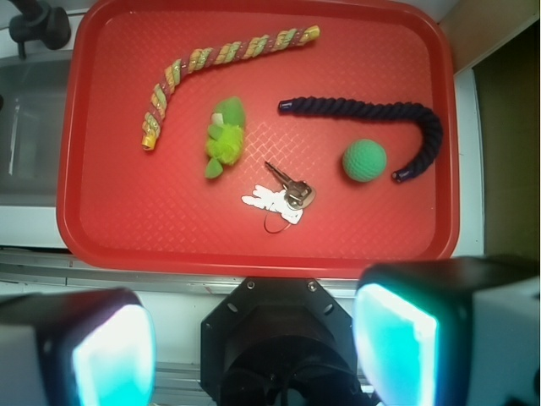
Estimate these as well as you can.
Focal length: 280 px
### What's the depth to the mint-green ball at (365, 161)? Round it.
approx. 25 centimetres

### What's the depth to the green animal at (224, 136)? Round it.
approx. 25 centimetres

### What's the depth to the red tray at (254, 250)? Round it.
approx. 28 centimetres

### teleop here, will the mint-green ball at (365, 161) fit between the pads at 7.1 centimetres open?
yes

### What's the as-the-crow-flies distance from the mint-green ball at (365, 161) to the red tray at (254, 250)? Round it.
approx. 14 centimetres

